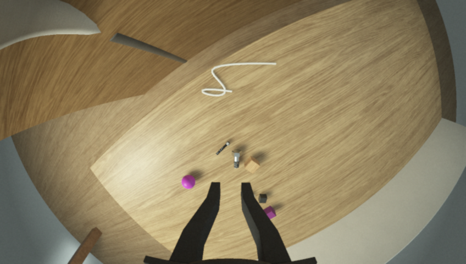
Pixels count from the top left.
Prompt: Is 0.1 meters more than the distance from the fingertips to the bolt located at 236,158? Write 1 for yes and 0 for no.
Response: 0

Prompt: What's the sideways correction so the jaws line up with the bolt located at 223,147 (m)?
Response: Looks like 0.022 meters to the left.

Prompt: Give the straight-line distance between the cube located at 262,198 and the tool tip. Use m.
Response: Something like 0.370 meters.

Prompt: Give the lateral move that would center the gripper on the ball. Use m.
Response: For the ball: 0.125 meters to the left.

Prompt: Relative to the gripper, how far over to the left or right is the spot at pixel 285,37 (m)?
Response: 0.144 meters to the right, roughly.

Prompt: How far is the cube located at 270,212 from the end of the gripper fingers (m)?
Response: Estimated at 0.412 meters.

